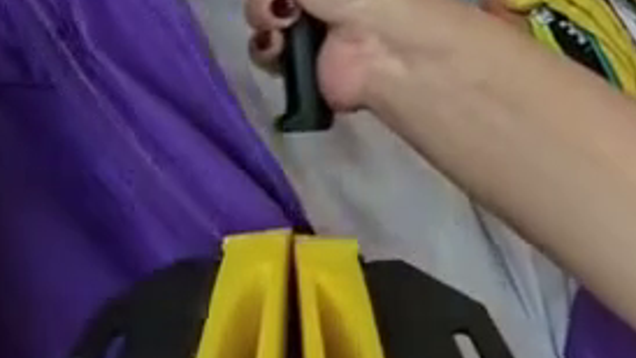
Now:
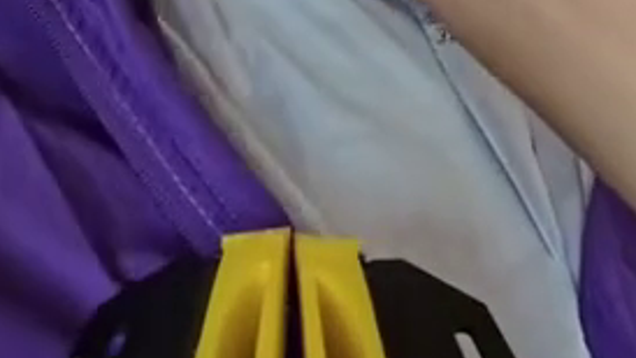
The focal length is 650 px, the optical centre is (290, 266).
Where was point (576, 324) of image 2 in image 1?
out of view
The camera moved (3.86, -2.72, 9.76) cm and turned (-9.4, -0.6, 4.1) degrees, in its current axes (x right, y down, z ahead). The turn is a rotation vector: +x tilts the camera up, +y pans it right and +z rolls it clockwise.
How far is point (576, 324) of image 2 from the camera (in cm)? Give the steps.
In image 1: out of view, so can't triangulate
Estimated depth ≈ 37.0 cm
